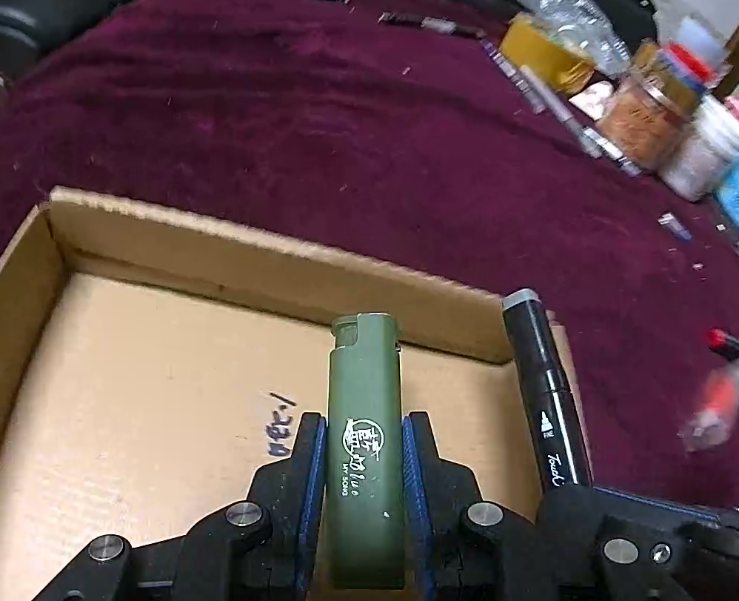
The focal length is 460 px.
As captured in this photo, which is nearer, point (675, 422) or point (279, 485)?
point (279, 485)

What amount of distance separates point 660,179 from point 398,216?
1.187 ft

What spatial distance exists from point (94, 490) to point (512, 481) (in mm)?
153

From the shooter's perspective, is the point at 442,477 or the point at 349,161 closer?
the point at 442,477

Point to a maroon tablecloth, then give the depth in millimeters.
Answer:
[357,124], 271 millimeters

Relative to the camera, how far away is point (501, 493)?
0.526 feet

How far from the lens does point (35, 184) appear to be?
169mm

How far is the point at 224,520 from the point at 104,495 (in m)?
0.075

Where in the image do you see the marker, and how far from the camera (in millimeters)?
(543, 382), 126 millimeters

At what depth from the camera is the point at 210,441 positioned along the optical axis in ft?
0.463

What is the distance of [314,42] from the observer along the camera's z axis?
0.319 meters

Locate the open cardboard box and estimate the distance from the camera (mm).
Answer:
(9, 286), 118 mm

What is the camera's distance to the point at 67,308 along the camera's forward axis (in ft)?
0.487

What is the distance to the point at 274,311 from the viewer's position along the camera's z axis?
17.5 centimetres

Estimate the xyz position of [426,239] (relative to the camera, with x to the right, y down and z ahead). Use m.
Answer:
(0.029, -0.031, 0.232)

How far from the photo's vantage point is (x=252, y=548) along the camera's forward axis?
0.072 metres

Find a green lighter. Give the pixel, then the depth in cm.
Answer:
(363, 404), 11.2 cm

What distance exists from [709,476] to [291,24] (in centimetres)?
45.4

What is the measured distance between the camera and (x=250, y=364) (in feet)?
0.532

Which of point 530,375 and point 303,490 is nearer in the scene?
point 303,490

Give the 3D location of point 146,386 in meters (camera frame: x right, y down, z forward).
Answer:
(-0.078, 0.030, 0.144)
